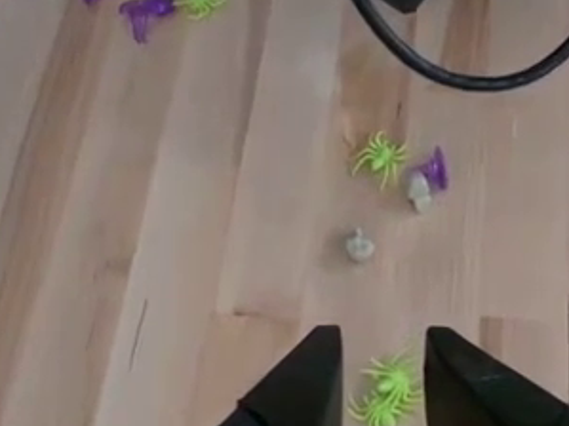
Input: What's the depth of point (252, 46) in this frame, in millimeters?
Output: 370
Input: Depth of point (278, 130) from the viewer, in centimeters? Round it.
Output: 35
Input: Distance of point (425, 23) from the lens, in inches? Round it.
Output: 14
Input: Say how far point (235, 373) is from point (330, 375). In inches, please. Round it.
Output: 9
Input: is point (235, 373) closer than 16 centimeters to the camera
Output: no
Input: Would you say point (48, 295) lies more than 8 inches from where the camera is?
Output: yes
